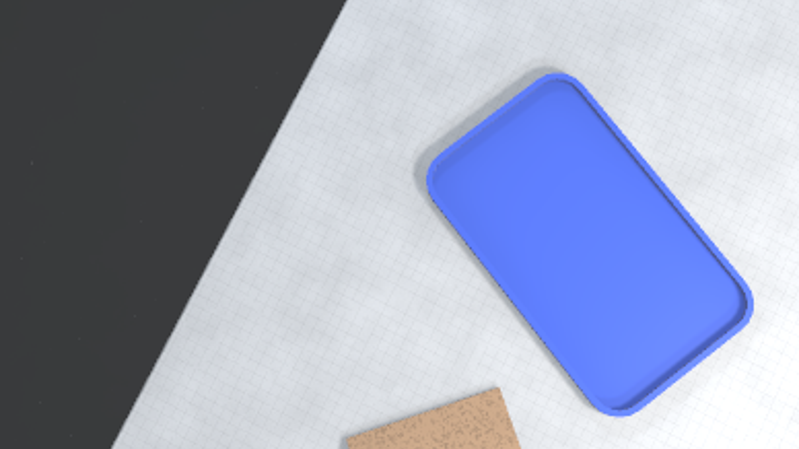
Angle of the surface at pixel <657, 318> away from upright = 90 deg
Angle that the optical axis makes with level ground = 82 deg
